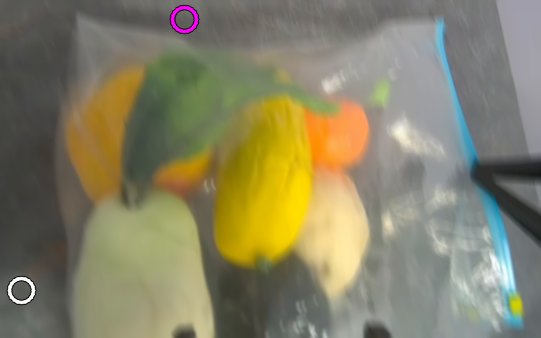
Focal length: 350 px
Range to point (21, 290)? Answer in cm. Approx. 16 centimeters.
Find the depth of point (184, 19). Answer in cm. Approx. 22 centimeters.
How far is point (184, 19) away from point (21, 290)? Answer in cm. Approx. 17 centimeters.
